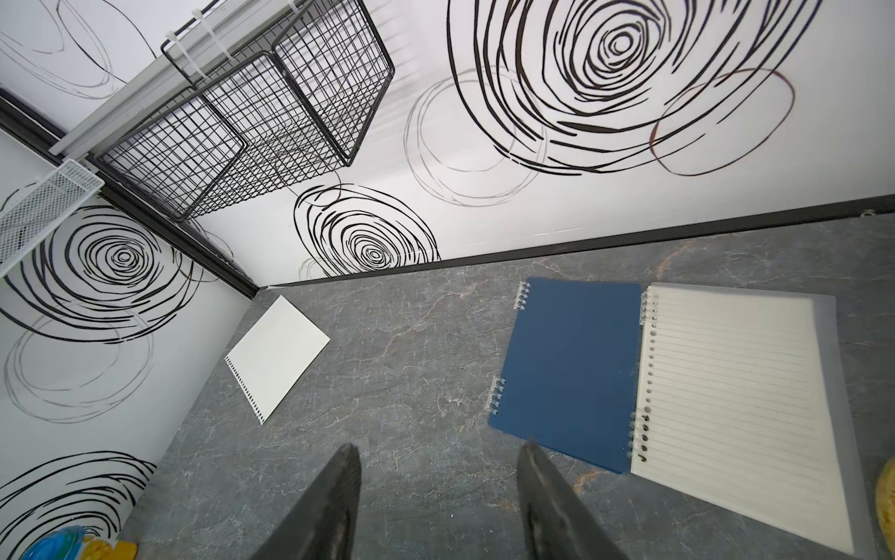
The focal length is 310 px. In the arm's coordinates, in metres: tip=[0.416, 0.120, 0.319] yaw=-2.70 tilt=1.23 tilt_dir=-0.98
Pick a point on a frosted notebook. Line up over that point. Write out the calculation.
Frosted notebook: at (736, 403)
Going straight down, the gripper lands at: (560, 546)
Error right in the image ≈ 0.191 m
Error up in the image ≈ 0.097 m
Image right, in the arm's axes = (cos(yaw), sin(yaw)) = (cos(-2.70), sin(-2.70)) = (-0.904, -0.427)
Image up, in the arm's axes = (-sin(yaw), cos(yaw)) = (0.427, -0.904)
Move = error right · image right + error up · image up = 0.191 · (-0.904, -0.427) + 0.097 · (0.427, -0.904) = (-0.131, -0.169) m
Goal = tip + move = (0.416, 0.120) + (-0.131, -0.169) = (0.285, -0.049) m
Length of the move = √((-0.131)² + (-0.169)²) = 0.214 m
Lined up before the move (within 0.02 m)? 0.214 ≥ 0.02, so no
